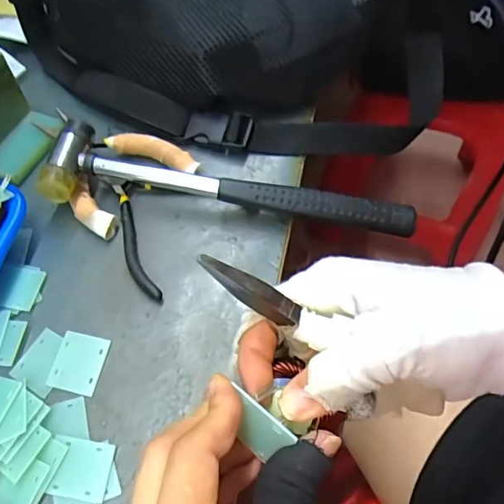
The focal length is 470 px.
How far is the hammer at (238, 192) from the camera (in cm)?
32.3
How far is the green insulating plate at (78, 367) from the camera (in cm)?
28.1
